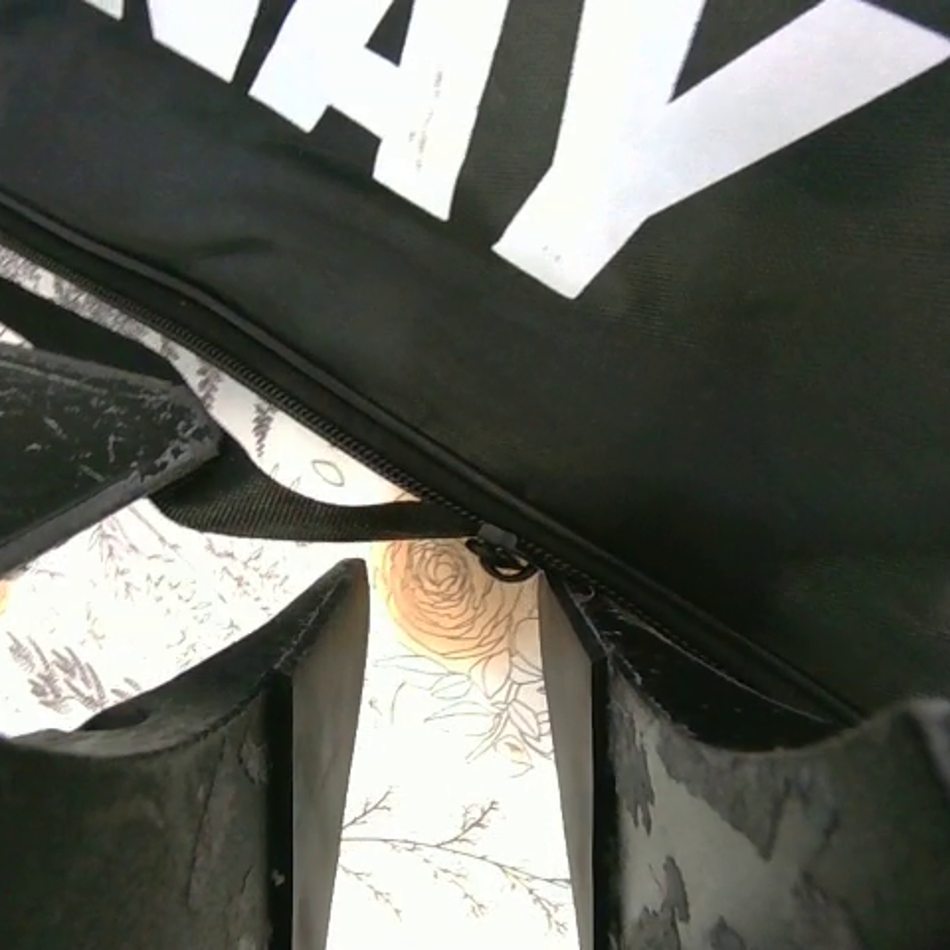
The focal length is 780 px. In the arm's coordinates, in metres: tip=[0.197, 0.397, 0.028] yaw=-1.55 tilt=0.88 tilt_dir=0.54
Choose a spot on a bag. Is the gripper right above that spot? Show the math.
Bag: pixel (689, 291)
Going straight down, the gripper lands at: (481, 569)
Gap right in the image ≈ 0.042 m
Gap up in the image ≈ 0.053 m
Image right, in the arm's axes = (cos(yaw), sin(yaw)) = (cos(-1.55), sin(-1.55)) = (0.021, -1.000)
Image up, in the arm's axes = (-sin(yaw), cos(yaw)) = (1.000, 0.021)
Move = gap right × image right + gap up × image up = 0.042 × (0.021, -1.000) + 0.053 × (1.000, 0.021) = (0.054, -0.041) m
Target = tip + move = (0.197, 0.397) + (0.054, -0.041) = (0.251, 0.356) m
Length of the move = √(0.054² + (-0.041)²) = 0.068 m
Lined up (within 0.02 m)? 0.068 ≥ 0.02, so no
